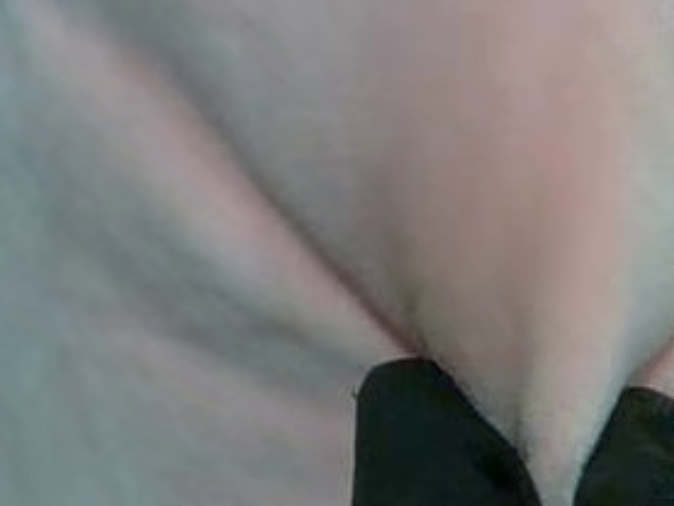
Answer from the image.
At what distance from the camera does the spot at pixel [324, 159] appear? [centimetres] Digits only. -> 9.4
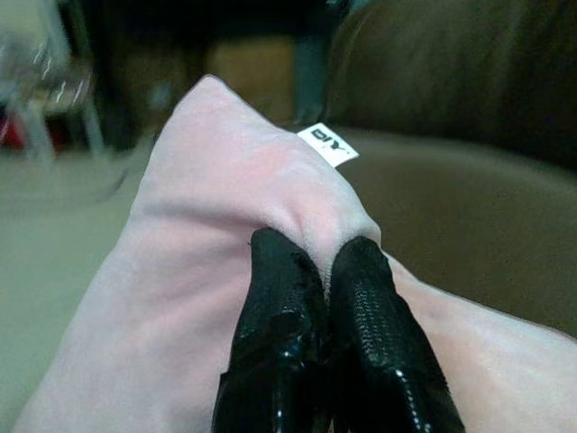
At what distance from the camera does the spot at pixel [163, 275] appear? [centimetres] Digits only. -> 13.2
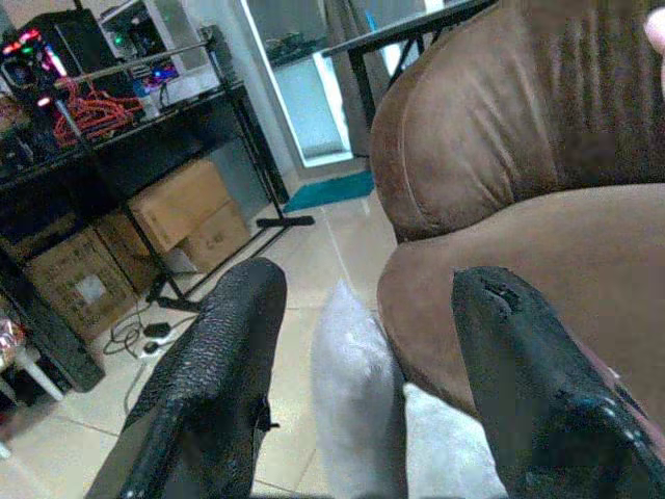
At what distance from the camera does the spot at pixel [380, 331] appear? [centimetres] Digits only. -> 65.3
